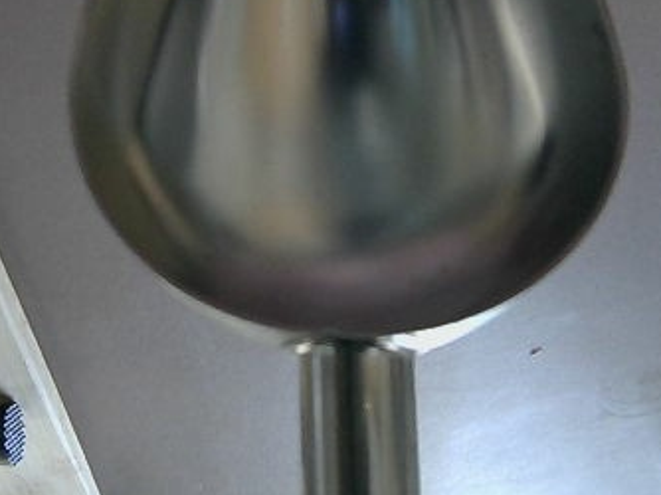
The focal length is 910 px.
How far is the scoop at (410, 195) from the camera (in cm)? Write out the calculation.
Actual size ≈ 7.4 cm
Endpoints: (99, 202), (604, 192)
Size in the image = sqrt((604 - 99)^2 + (202 - 192)^2) = 505 px
Distance = focal length * actual size / size in the image = 910 * 7.4 / 505 = 13.3 cm
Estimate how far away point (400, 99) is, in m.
0.127
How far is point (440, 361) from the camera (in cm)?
52.2
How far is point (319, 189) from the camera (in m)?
0.124
